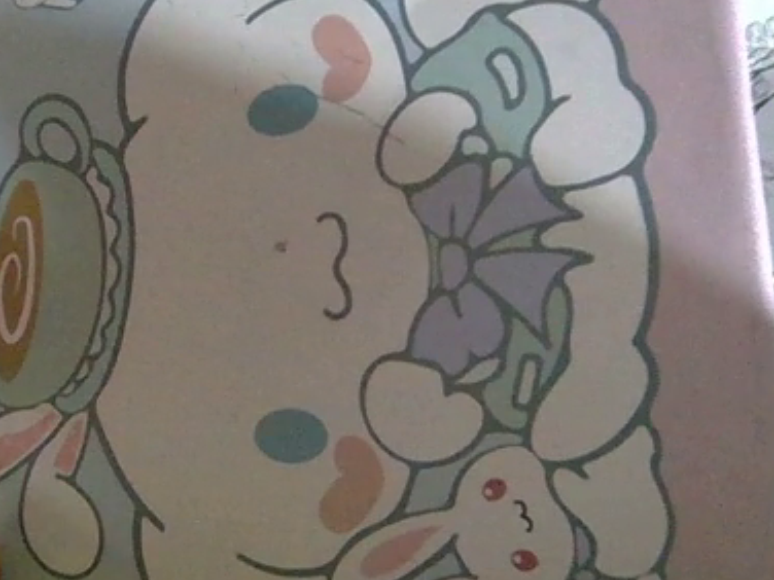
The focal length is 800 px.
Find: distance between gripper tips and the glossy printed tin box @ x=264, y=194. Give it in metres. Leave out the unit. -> 0.043
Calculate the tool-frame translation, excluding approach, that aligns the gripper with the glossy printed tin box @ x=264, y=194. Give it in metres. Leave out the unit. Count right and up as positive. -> -0.010, 0.041
